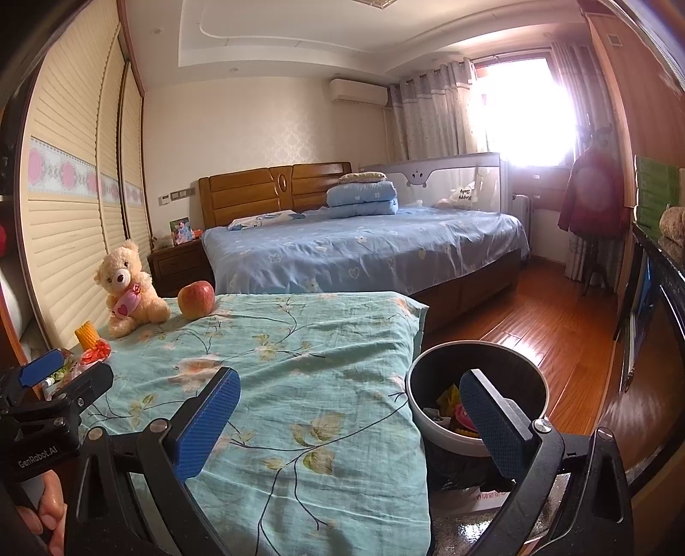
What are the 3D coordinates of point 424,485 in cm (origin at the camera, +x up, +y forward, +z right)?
(-16.8, 17.9, 6.7)

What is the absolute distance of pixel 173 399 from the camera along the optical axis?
27.9cm

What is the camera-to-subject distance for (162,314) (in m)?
0.512

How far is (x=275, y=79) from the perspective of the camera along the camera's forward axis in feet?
7.193

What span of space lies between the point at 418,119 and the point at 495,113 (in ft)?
3.333

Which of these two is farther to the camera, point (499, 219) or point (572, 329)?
point (499, 219)

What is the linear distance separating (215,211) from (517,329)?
2623 mm

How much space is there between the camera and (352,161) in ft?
9.807

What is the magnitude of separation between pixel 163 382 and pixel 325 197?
2805 mm

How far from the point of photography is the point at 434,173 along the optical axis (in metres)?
2.050

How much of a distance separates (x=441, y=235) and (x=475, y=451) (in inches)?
37.98

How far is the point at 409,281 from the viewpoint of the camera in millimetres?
945

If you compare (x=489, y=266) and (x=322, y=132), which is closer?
(x=489, y=266)

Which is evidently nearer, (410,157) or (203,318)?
(203,318)

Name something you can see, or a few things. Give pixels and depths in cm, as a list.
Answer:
- bin [436, 378]: 37.5 cm

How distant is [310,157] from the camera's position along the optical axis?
2.702 metres

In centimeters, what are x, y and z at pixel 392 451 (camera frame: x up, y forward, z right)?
(-14.2, 20.5, 4.0)

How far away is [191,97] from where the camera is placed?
1800 mm
